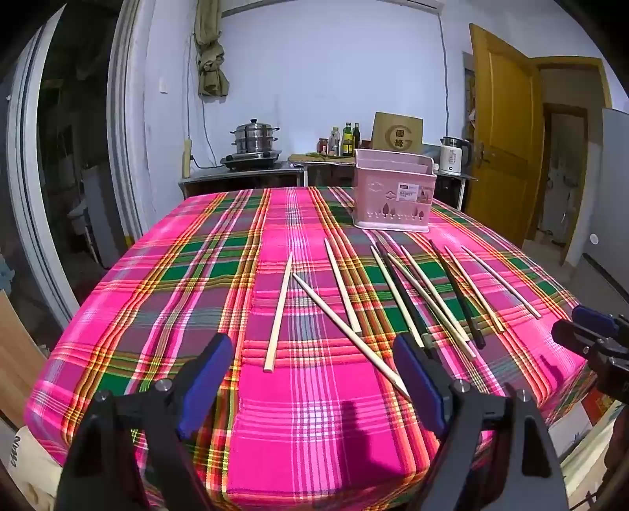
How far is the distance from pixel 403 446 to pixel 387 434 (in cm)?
1.5

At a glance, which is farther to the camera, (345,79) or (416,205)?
(345,79)

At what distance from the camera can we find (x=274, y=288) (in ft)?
0.872

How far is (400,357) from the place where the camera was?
0.100m

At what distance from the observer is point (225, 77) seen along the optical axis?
1251 millimetres

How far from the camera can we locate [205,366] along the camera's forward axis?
80 millimetres

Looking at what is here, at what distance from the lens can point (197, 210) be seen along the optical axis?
1.782ft

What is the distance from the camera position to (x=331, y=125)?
1487 millimetres

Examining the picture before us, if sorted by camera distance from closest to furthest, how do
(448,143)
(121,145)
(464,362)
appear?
(464,362), (121,145), (448,143)

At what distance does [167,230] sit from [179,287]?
0.241 m

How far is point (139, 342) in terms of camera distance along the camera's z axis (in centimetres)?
18.5

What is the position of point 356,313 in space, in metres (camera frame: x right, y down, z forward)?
(0.044, 0.043, 0.231)

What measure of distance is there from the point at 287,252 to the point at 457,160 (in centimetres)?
138.9

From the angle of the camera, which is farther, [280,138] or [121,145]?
[280,138]

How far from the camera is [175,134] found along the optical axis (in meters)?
1.040

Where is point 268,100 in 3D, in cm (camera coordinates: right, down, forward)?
(-30.1, -119.9, 138.8)

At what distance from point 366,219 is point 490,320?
0.902ft

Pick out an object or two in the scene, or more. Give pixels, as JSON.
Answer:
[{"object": "small glass bottles", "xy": [345, 138]}]
